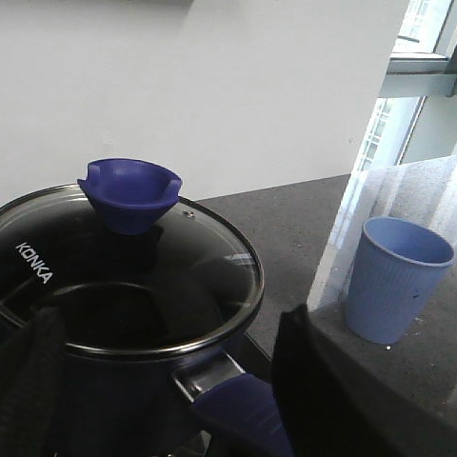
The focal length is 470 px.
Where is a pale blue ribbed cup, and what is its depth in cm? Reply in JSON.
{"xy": [403, 259], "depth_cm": 42.0}
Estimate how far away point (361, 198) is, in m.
0.730
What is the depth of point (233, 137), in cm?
64.4
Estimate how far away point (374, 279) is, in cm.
44.6
